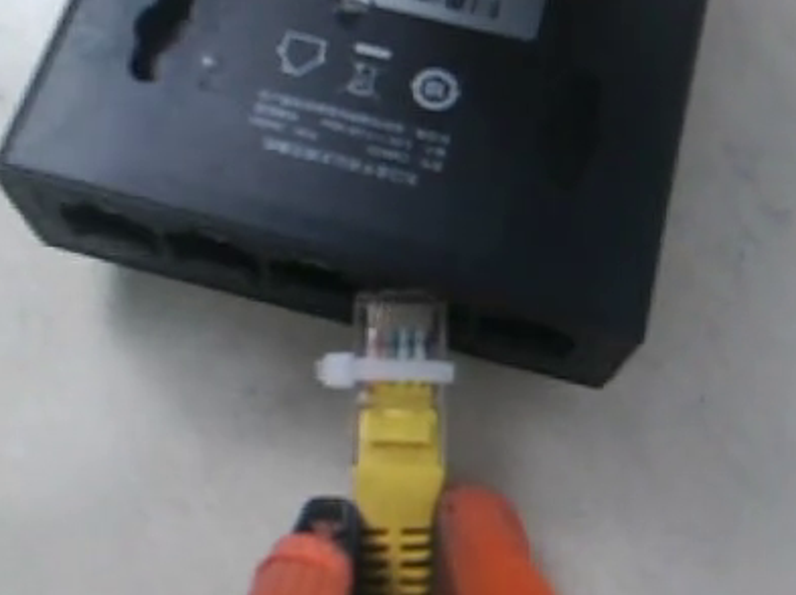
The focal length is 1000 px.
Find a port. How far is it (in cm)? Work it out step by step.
Position in the image: (88, 221)
Endpoints: (62, 212), (158, 244)
Apparent span = sqrt((158 - 62)**2 + (244 - 212)**2) = 101 px
Real span ~ 1.3 cm
Distance from the camera = focal length * real span / apparent span = 1000 * 1.3 / 101 = 12.9 cm
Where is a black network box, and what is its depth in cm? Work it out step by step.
Position in the image: (302, 102)
Endpoints: (55, 35), (669, 193)
Apparent span = sqrt((669 - 55)**2 + (193 - 35)**2) = 634 px
Real span ~ 8.2 cm
Distance from the camera = focal length * real span / apparent span = 1000 * 8.2 / 634 = 12.9 cm
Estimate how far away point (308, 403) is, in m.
0.149
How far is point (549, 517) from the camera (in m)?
0.146
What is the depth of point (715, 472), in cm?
14.7
